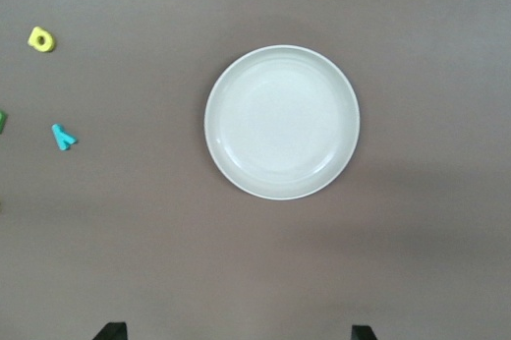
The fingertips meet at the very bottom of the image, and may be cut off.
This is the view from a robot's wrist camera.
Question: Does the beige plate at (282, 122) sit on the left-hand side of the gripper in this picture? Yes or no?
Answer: No

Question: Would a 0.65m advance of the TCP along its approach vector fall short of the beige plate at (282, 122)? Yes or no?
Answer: No

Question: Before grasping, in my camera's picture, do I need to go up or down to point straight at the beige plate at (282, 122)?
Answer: Up

